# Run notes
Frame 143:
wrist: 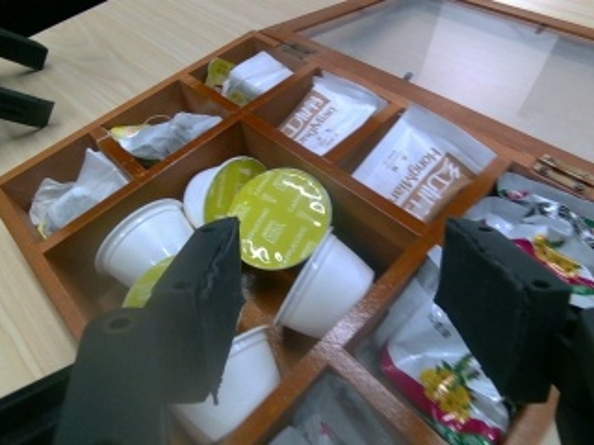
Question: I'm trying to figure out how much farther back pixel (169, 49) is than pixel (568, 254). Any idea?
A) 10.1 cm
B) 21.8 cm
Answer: B) 21.8 cm

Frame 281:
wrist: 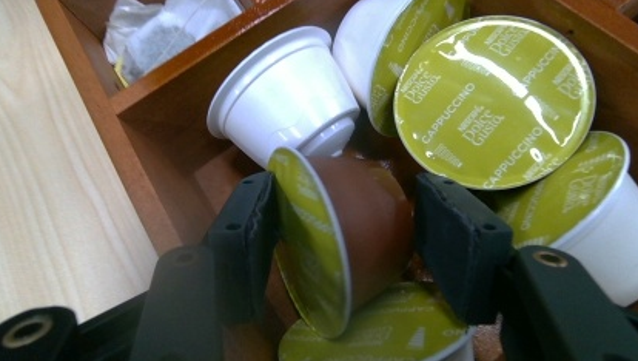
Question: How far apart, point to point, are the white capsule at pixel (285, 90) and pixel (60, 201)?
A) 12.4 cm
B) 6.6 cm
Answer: A) 12.4 cm

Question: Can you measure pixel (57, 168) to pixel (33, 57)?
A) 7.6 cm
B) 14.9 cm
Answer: A) 7.6 cm

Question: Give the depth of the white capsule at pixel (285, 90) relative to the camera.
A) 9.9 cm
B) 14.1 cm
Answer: A) 9.9 cm

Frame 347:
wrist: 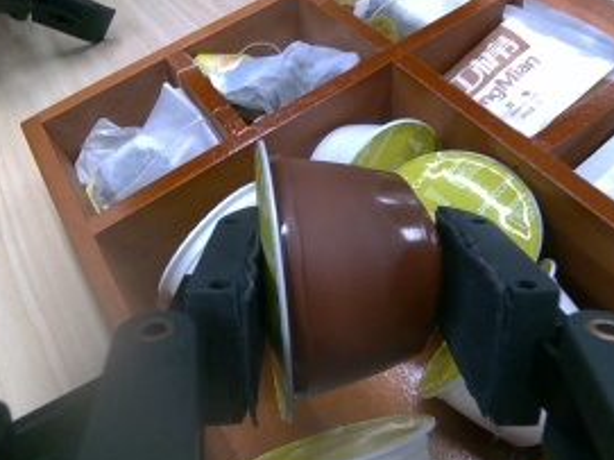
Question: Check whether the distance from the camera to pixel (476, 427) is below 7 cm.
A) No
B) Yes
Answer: A) No

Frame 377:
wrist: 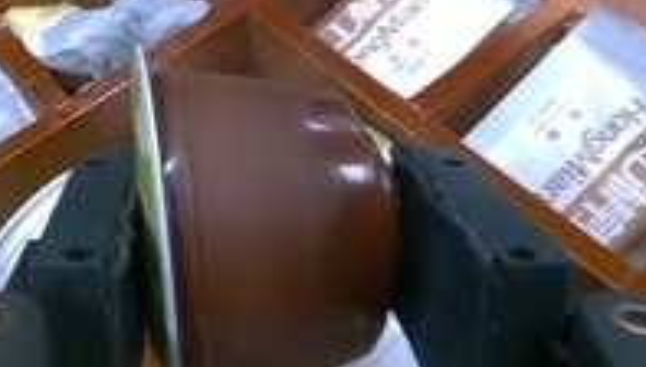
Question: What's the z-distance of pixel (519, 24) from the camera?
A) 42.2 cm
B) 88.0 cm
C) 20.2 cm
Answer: C) 20.2 cm

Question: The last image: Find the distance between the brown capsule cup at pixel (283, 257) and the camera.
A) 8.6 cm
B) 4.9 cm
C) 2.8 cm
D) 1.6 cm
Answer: A) 8.6 cm

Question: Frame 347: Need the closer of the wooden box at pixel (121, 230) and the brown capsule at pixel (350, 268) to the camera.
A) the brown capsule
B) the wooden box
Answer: A) the brown capsule

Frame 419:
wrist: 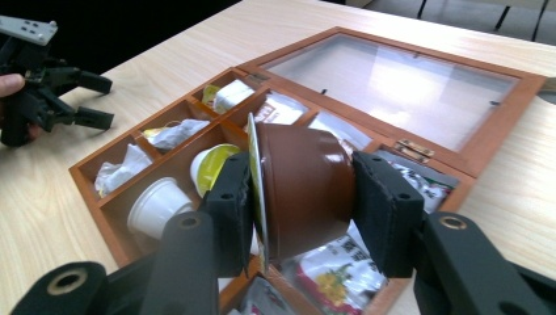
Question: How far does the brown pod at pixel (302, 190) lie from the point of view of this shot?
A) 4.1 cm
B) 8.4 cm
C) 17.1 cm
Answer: B) 8.4 cm

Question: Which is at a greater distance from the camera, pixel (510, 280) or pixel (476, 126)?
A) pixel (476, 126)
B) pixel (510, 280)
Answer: A) pixel (476, 126)

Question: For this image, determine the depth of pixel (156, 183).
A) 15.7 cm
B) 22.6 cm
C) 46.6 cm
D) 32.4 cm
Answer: B) 22.6 cm

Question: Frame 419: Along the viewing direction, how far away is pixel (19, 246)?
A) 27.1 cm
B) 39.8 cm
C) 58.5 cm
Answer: A) 27.1 cm

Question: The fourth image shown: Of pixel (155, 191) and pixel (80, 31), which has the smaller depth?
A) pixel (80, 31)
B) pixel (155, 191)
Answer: B) pixel (155, 191)

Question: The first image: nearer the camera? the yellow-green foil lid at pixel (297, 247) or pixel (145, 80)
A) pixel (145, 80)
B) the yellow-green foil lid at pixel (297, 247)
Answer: B) the yellow-green foil lid at pixel (297, 247)

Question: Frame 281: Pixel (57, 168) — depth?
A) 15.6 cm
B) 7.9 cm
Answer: A) 15.6 cm

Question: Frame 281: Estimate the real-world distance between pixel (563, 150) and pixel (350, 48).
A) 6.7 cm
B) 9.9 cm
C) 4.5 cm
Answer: A) 6.7 cm

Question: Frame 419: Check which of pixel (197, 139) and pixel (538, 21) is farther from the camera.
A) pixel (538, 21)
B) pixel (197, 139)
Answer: A) pixel (538, 21)

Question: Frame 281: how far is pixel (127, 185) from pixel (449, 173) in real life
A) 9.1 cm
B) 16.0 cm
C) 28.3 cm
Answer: A) 9.1 cm

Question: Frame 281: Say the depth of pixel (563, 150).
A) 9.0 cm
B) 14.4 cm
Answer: A) 9.0 cm

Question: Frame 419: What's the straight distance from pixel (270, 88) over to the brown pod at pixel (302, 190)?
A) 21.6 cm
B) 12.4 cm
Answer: A) 21.6 cm

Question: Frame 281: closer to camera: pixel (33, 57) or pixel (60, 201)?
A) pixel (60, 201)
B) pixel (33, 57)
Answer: A) pixel (60, 201)

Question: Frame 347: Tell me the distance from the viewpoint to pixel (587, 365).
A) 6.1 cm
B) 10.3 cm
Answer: A) 6.1 cm

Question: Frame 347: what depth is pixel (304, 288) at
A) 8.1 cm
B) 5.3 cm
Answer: A) 8.1 cm

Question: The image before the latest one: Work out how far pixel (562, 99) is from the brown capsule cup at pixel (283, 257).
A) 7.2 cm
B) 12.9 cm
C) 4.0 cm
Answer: B) 12.9 cm

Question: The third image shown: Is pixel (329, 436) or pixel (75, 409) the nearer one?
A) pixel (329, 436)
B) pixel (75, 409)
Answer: B) pixel (75, 409)

